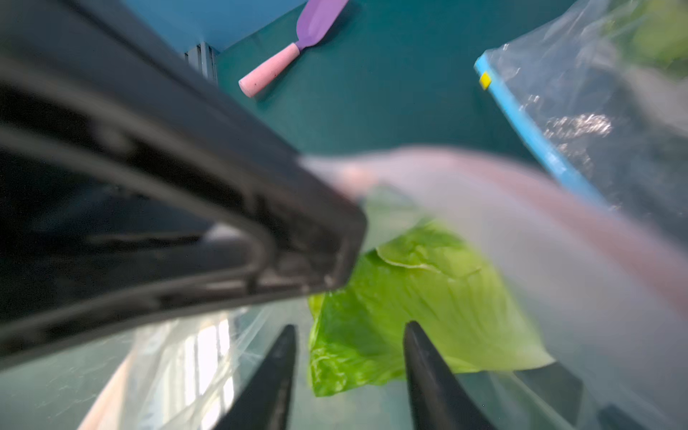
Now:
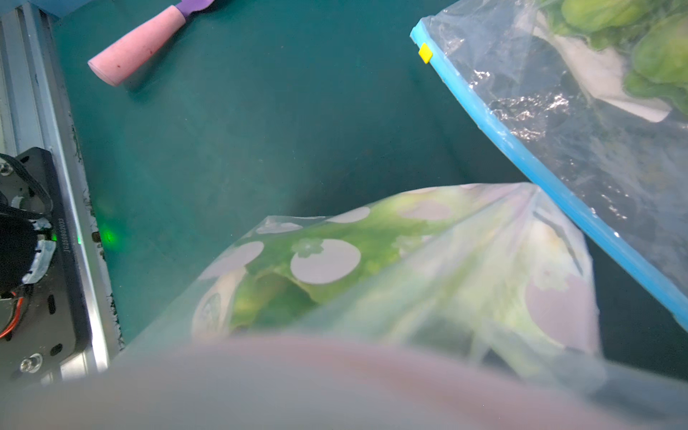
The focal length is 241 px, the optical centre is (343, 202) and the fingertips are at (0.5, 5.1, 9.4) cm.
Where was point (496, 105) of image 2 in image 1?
[544, 123]
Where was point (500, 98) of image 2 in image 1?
[548, 118]
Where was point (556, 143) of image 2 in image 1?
[597, 158]
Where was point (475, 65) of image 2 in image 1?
[528, 89]
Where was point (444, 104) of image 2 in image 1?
[498, 123]
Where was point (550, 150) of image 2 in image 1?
[590, 164]
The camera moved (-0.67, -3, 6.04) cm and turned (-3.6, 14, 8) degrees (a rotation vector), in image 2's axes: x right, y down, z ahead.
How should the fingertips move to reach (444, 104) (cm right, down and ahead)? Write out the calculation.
Match in image 1: (498, 123)
Lens distortion: small
Without the rotation = (498, 123) rotated by (3.6, -14, -8) degrees = (416, 100)
Parallax in x = 416 - 444 = -28 px
Pixels from centre = 416 - 343 = 73 px
Depth = (focal length × move right - pixels from centre × move ahead) / parallax = (241 × (-0.67) - 73 × 6.04) / (-28) = (-161.47 - 440.92) / (-28) = -602.39 / (-28) = 21.5 cm
Right of the camera ≈ 9.0 cm
Down from the camera ≈ -8.2 cm
Offset = (right, down, depth) - fingertips = (9.0, -8.2, 21.5) - (0.5, 5.1, 9.4) = (8.5, -13.3, 12.1) cm
Is that point where the fingertips would close? no
